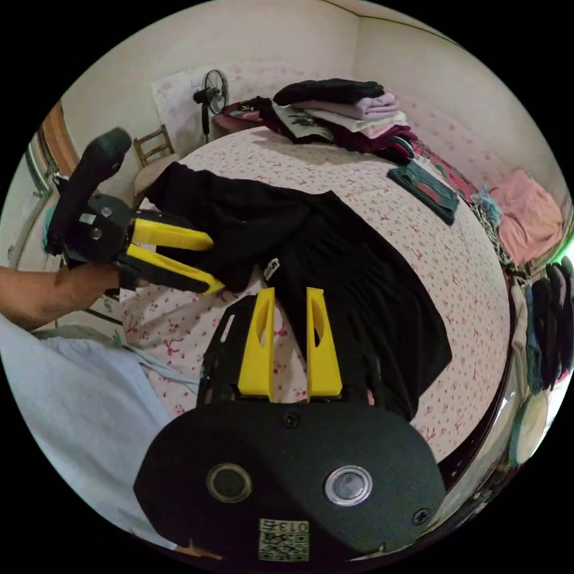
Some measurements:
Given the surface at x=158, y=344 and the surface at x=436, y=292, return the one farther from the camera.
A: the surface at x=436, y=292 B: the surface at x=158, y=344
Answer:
A
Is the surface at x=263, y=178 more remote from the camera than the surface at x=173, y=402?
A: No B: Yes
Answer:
B
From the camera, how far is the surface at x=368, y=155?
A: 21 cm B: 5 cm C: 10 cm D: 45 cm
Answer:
D
